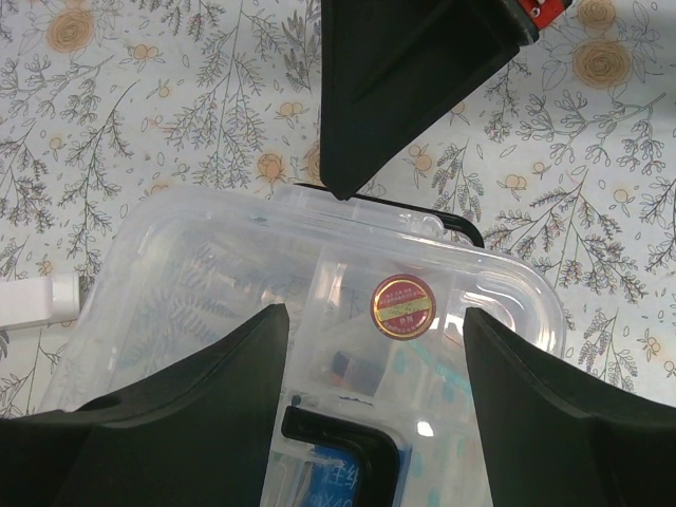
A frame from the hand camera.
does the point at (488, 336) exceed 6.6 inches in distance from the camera no
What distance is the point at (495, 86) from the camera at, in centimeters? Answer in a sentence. The point at (495, 86) has a depth from the camera of 30.8 centimeters.
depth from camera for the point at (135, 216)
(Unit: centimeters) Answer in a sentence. From the viewpoint of this photo, the point at (135, 216) is 17.9 centimeters away.
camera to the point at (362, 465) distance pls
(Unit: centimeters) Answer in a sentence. In camera coordinates, the point at (362, 465) has a depth of 14.1 centimeters.
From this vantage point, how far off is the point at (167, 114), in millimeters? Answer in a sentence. Looking through the camera, the point at (167, 114) is about 349 millimeters away.
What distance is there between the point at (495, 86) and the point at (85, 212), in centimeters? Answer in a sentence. The distance separating the point at (495, 86) and the point at (85, 212) is roughly 30.5 centimeters.
